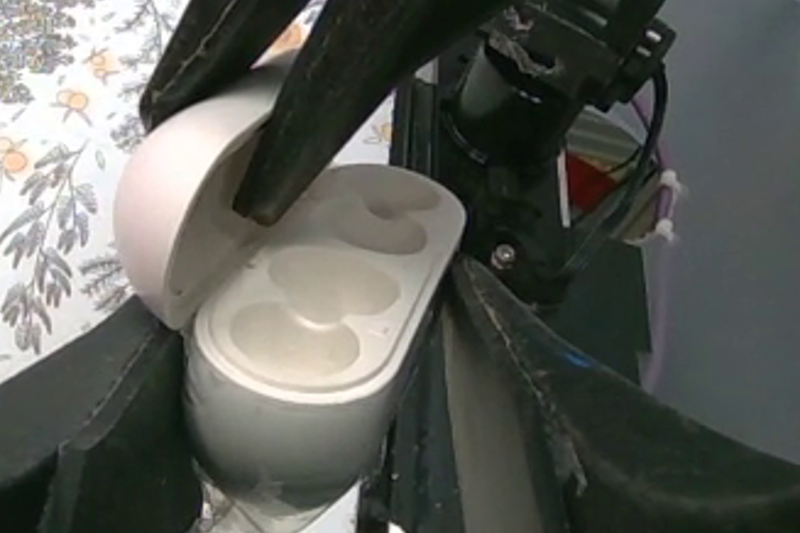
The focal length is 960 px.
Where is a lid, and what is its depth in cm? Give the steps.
Position in the image: (182, 235)
Edge pixels: (173, 326), (208, 99)
Apparent size = √((208 − 173)² + (326 − 99)²) = 230 px
True size ≈ 2.6 cm
Distance = focal length × true size ÷ apparent size = 960 × 2.6 ÷ 230 = 10.9 cm
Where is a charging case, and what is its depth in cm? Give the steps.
Position in the image: (302, 311)
Edge pixels: (126, 169), (395, 389)
Apparent size = √((395 − 126)² + (389 − 169)²) = 348 px
True size ≈ 3.8 cm
Distance = focal length × true size ÷ apparent size = 960 × 3.8 ÷ 348 = 10.5 cm
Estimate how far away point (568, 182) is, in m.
0.531
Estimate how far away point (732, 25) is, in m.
0.661
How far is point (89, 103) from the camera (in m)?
0.469
